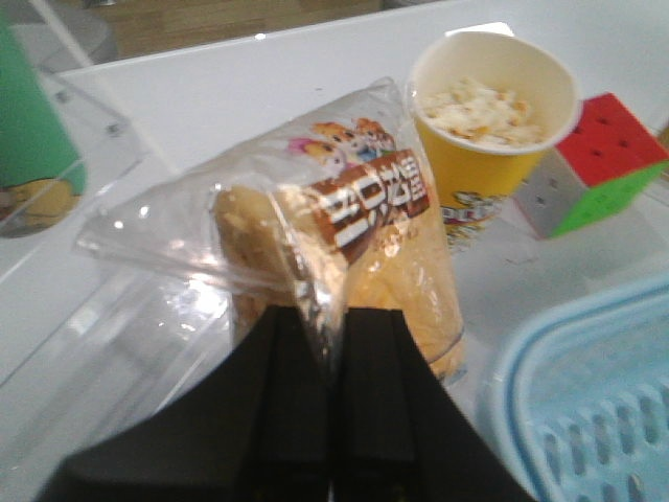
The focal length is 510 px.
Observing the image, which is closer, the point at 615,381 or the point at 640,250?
the point at 615,381

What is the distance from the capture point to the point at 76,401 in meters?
0.422

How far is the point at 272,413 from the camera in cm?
8.0

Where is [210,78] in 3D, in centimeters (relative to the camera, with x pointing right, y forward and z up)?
(-15.0, 62.0, 17.9)

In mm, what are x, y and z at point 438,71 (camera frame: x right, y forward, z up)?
(80, 401, 122)

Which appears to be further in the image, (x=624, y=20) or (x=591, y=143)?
(x=624, y=20)

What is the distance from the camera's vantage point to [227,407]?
0.251 feet

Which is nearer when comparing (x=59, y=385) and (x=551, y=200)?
(x=59, y=385)

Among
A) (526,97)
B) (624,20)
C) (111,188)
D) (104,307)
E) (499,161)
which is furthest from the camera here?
(624,20)

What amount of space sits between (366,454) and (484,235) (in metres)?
0.455

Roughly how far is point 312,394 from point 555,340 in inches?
8.76

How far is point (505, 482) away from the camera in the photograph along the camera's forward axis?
0.067 meters

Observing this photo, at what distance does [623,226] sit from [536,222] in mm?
88

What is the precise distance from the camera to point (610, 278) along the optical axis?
0.480 metres

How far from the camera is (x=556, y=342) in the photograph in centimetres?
27.3

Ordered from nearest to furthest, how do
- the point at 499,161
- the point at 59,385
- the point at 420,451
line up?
1. the point at 420,451
2. the point at 499,161
3. the point at 59,385

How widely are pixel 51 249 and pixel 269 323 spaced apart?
0.465 meters

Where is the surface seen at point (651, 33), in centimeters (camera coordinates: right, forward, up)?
(40.8, 66.5, 25.0)

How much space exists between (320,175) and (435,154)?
26.0cm

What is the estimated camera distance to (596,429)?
1.335 ft

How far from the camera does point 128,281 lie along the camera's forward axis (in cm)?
47.9

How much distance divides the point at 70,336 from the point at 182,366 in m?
0.103

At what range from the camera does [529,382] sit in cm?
25.5
